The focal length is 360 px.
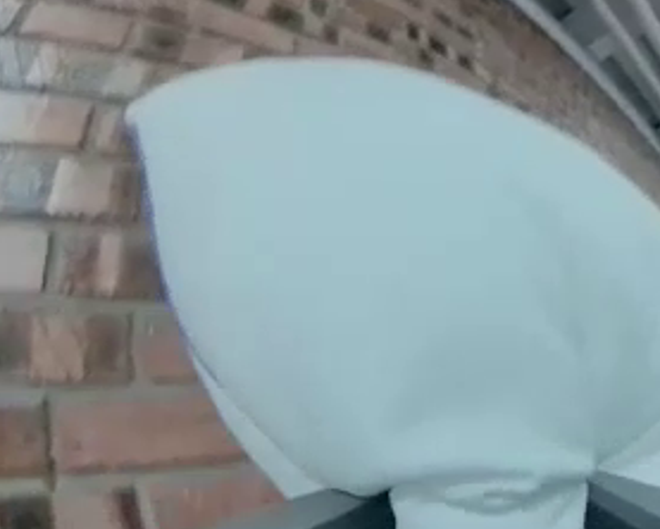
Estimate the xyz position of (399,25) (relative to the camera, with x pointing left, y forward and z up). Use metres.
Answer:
(-0.089, 0.582, 0.421)

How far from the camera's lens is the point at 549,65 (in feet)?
3.086

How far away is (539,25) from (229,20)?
1242 millimetres

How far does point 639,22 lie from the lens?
1068 mm

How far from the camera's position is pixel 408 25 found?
0.595m

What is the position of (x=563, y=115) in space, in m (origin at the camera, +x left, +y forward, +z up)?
(-0.610, 0.829, 0.446)

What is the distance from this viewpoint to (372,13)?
55.9 cm

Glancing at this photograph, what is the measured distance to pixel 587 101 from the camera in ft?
3.381

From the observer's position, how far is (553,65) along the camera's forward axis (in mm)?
968

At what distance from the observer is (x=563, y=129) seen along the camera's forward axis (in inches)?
30.87

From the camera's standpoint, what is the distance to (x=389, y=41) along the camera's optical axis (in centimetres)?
54.5

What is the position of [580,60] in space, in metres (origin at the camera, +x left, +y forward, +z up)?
(-0.982, 1.203, 0.942)

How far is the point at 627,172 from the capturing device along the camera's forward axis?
1010 mm
